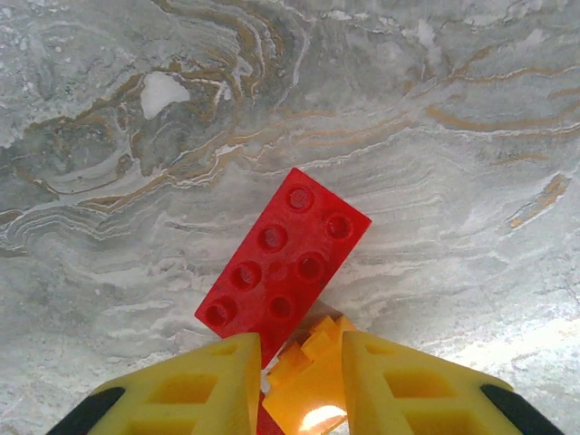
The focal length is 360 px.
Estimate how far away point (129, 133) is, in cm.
14.9
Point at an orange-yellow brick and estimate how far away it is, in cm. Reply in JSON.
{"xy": [304, 402], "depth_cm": 11.6}
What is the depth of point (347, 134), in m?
0.133
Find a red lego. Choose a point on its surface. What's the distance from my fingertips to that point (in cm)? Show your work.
Where the fingertips would meet: at (299, 351), depth ~ 9.3 cm
Red lego: at (306, 231), depth ~ 11.6 cm
Forward = object depth - fingertip depth = 11.6 - 9.3 = 2.3 cm
Right of the fingertips ~ 0.3 cm
Down from the fingertips ~ -3.1 cm
Distance = sqrt(forward**2 + right**2 + down**2) = sqrt(2.3**2 + 0.3**2 + (-3.1)**2) = 3.9 cm
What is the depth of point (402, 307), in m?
0.131
